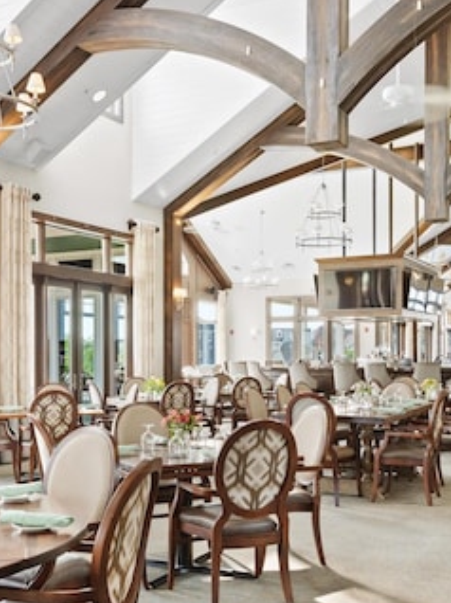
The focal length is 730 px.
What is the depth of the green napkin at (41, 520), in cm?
237.3
